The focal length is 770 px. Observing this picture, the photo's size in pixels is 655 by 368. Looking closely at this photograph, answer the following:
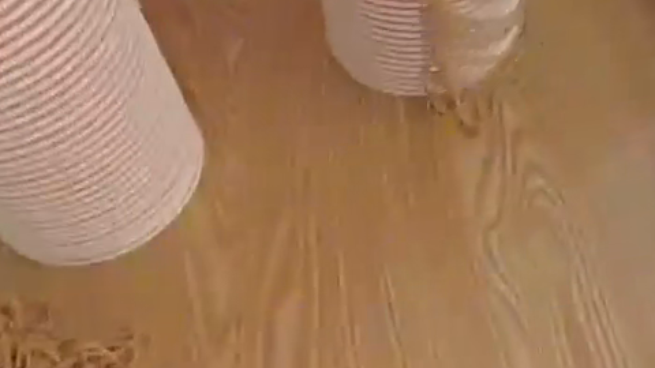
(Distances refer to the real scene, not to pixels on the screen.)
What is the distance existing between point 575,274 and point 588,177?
0.266 ft

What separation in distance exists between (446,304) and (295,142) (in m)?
0.19

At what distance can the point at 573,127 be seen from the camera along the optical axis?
0.59 m

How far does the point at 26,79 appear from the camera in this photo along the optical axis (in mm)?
507

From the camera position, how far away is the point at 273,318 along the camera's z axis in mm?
538

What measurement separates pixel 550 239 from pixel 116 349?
30.7cm

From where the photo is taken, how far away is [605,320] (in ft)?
1.64

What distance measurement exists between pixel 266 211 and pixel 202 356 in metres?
0.12

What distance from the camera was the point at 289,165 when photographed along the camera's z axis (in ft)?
2.02

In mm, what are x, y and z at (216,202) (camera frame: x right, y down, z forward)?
(-84, 15, 610)

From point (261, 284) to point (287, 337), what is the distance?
0.154 ft

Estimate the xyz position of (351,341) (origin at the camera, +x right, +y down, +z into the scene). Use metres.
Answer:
(0.017, 0.106, 0.516)

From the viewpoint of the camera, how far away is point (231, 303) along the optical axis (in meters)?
0.55

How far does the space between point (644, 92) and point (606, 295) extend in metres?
0.18

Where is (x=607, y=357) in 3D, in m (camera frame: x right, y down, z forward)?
(0.185, 0.115, 0.486)

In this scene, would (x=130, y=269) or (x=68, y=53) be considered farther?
(x=130, y=269)

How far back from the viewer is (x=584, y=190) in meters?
0.55

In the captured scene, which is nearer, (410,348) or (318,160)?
(410,348)

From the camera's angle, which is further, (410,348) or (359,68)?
(359,68)

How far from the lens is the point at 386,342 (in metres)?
0.51

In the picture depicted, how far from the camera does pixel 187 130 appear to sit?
0.58 meters
